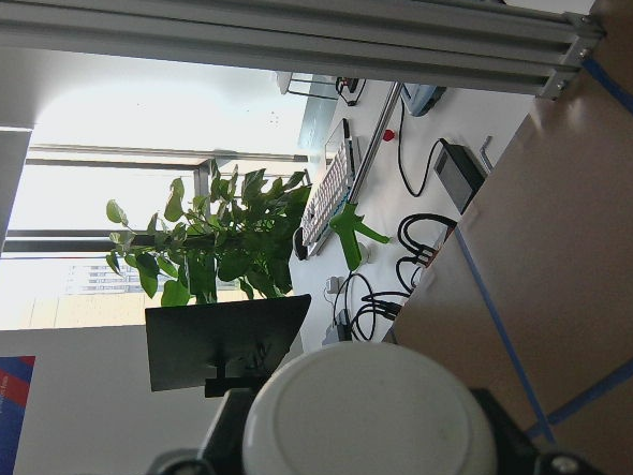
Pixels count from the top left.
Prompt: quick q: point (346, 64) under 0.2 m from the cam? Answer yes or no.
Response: No.

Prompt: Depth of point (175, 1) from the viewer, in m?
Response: 0.312

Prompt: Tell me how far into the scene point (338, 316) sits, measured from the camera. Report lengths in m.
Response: 1.227

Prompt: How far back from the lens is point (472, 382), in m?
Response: 0.572

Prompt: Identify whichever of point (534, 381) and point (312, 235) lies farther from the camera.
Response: point (312, 235)

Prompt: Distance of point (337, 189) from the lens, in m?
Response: 1.155

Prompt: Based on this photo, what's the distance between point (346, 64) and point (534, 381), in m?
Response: 0.342

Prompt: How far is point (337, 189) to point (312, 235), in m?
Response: 0.238

